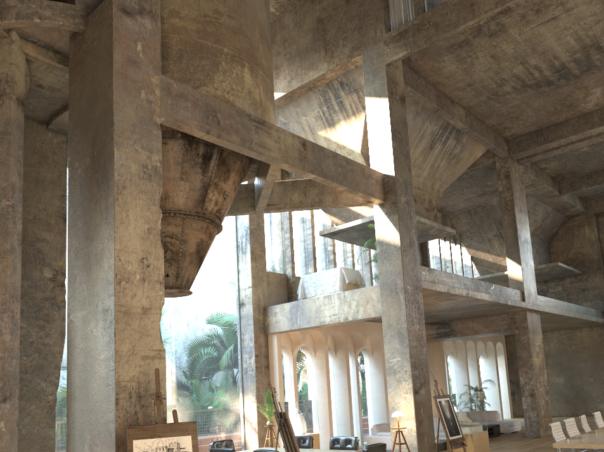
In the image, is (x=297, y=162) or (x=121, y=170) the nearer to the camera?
(x=121, y=170)

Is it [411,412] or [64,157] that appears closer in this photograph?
[64,157]

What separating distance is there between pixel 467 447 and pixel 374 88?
800 centimetres

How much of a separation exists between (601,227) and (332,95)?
16.4m

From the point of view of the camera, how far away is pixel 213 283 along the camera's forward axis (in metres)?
58.5

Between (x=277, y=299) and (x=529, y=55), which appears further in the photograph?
(x=277, y=299)

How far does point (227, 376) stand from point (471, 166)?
40.0m

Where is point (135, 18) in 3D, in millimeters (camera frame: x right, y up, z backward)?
(-1977, 2447, -7083)

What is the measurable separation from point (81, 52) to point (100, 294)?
10.3 feet

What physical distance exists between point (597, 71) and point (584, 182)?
8.00 m

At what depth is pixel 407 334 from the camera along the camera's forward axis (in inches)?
440

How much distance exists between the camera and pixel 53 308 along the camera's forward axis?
8.90m

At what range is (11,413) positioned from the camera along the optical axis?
617 cm

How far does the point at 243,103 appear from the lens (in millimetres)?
9606

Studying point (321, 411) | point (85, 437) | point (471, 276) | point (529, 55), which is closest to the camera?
point (85, 437)

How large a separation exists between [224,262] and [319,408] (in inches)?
1847

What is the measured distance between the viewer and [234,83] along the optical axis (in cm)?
958

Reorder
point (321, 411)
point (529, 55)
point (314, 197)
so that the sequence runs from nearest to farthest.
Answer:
point (314, 197), point (529, 55), point (321, 411)

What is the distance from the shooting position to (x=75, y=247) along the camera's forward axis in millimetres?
6666

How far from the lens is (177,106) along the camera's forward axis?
8.41m

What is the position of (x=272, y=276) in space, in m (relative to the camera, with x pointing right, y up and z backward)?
(-0.82, -1.39, -15.38)

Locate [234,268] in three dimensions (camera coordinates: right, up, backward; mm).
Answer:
(-7470, -4646, -61373)

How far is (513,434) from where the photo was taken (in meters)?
17.2
